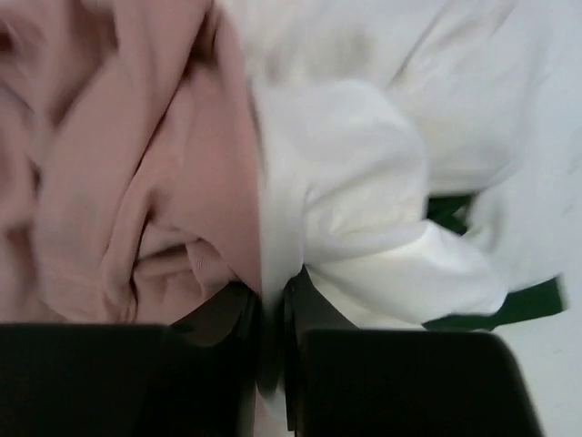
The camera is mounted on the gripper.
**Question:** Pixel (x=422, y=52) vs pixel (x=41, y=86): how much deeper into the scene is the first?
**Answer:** 4.3cm

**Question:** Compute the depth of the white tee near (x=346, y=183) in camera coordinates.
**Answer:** 12.7cm

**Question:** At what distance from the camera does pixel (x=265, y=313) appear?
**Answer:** 10.8cm

